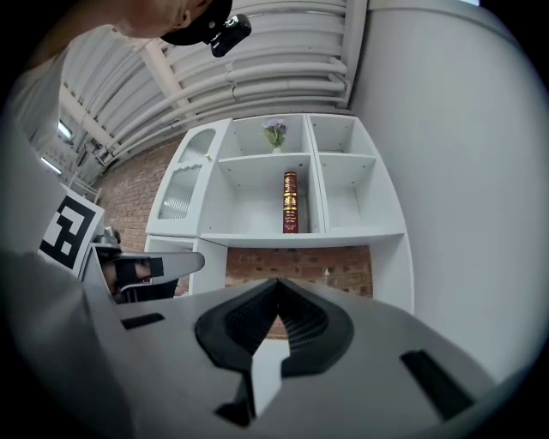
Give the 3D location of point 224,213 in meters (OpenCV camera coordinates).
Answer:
(-0.236, -0.017, 0.565)

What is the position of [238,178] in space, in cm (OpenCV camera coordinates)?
(-18.6, -18.9, 60.2)

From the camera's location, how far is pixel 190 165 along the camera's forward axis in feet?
1.594

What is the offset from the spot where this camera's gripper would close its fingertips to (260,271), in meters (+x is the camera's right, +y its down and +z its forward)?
(-0.073, 0.218, 0.514)

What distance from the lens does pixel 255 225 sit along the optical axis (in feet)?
2.086

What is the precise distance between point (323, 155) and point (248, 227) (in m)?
0.470

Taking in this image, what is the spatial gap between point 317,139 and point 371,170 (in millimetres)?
374

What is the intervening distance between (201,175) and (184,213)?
16.0cm

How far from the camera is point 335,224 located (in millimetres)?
595

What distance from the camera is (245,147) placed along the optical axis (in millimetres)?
745

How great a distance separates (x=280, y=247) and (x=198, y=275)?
0.345 meters

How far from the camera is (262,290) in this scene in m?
0.086

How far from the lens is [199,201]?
1.354ft

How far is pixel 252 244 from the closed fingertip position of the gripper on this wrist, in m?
0.419

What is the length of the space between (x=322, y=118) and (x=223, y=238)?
28.89 inches

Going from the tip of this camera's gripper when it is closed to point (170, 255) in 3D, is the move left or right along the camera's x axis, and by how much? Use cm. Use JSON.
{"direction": "left", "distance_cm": 9.7}

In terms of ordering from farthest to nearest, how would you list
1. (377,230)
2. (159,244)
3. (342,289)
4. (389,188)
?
(342,289), (159,244), (389,188), (377,230)

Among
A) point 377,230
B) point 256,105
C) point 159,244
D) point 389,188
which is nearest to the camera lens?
point 377,230

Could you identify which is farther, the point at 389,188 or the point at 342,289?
the point at 342,289

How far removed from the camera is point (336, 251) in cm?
61.4

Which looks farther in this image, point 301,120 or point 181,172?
point 301,120

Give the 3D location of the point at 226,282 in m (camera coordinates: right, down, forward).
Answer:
(-0.259, 0.342, 0.616)

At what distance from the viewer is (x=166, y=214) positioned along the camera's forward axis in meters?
0.425

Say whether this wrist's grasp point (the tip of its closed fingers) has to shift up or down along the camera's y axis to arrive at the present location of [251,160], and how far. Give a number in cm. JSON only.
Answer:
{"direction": "up", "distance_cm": 28.2}

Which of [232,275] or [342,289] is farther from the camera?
[232,275]

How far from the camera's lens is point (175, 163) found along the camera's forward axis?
51.4 centimetres

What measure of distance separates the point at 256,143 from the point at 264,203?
385 millimetres
